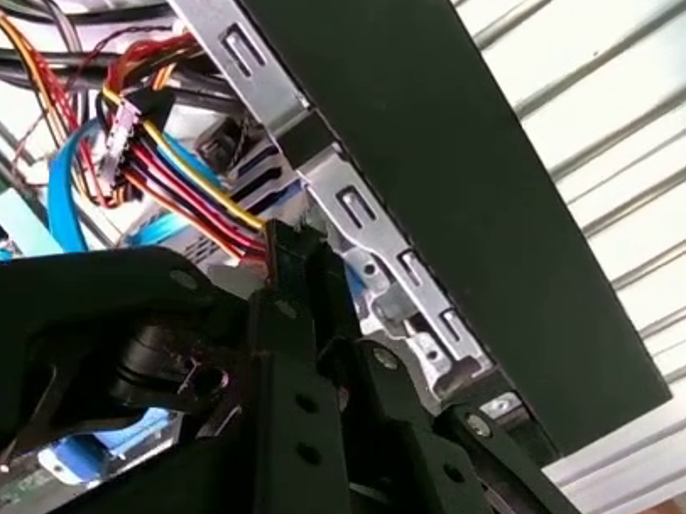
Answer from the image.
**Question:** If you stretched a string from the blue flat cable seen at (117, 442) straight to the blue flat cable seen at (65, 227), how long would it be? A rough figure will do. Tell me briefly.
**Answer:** Estimated: 10 cm.

